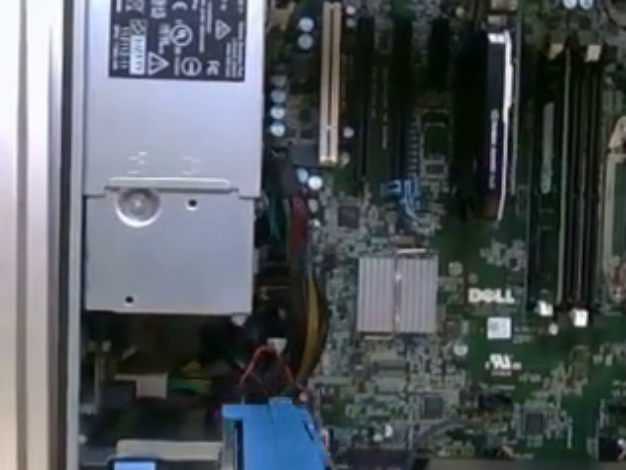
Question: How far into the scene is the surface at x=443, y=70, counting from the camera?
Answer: About 0.467m

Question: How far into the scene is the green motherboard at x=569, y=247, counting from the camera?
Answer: About 0.462m

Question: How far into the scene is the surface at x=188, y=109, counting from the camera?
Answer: About 0.298m

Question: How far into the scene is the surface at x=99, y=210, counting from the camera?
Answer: About 0.291m

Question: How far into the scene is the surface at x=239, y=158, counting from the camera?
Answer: About 0.300m

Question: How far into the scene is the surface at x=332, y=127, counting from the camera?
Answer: About 0.444m

